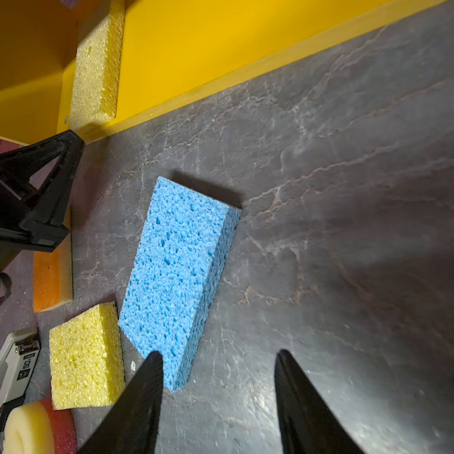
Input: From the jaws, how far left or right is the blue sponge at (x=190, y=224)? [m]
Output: Measured left/right from the fingertips, the blue sponge at (x=190, y=224) sits 0.017 m to the left.
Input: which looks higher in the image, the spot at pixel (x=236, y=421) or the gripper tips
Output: The gripper tips are higher in the image.
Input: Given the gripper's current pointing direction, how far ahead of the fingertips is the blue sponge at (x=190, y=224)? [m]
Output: The forward distance from the fingertips along the gripper's axis to the blue sponge at (x=190, y=224) is 0.089 m.
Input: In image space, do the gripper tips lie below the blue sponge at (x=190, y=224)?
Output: Yes.
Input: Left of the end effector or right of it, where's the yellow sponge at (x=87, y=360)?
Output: From the hand's current position, the yellow sponge at (x=87, y=360) is to the left.
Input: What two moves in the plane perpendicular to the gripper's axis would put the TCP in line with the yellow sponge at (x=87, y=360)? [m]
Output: To line the gripper up with the yellow sponge at (x=87, y=360) in its own frame, it should move 0.117 m to the left and 0.122 m down.
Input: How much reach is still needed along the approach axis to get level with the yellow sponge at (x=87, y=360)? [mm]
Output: Projected onto the approach axis, the distance from the fingertips to the yellow sponge at (x=87, y=360) comes to 92 mm.
